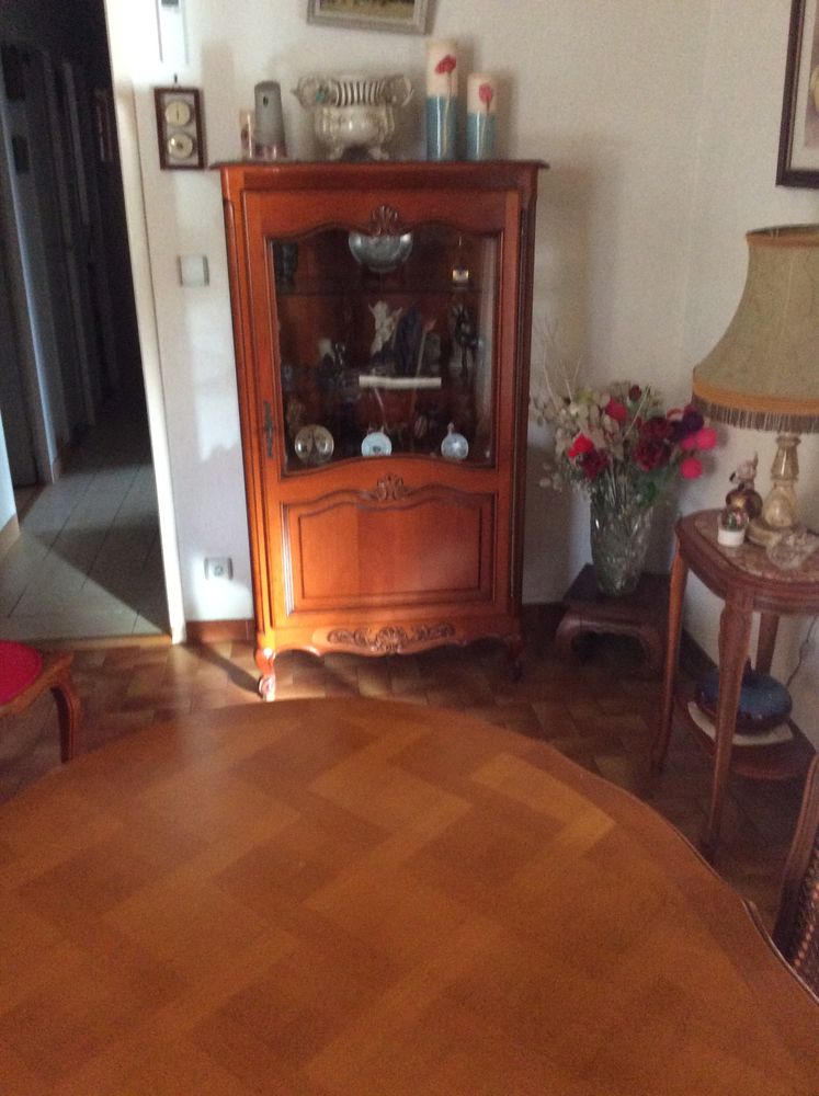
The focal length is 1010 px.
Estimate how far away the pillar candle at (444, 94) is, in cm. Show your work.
Edge pixels: (441, 42), (441, 161)
True span ~ 31.3 cm
Span in pixels = 161 - 42 = 119 px
Distance = focal length * true span / span in pixels = 1010 * 31.3 / 119 = 265.7 cm
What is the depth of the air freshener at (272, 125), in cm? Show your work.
Edge pixels: (264, 81), (271, 161)
True span ~ 20.6 cm
Span in pixels = sqrt((271 - 264)**2 + (161 - 81)**2) = 80 px
Distance = focal length * true span / span in pixels = 1010 * 20.6 / 80 = 260.1 cm
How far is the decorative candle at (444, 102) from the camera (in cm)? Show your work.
Edge pixels: (441, 42), (441, 161)
True span ~ 31.3 cm
Span in pixels = 161 - 42 = 119 px
Distance = focal length * true span / span in pixels = 1010 * 31.3 / 119 = 265.7 cm
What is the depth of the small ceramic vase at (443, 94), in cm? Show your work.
Edge pixels: (442, 42), (439, 161)
True span ~ 31.4 cm
Span in pixels = sqrt((442 - 439)**2 + (161 - 42)**2) = 119 px
Distance = focal length * true span / span in pixels = 1010 * 31.4 / 119 = 266.5 cm
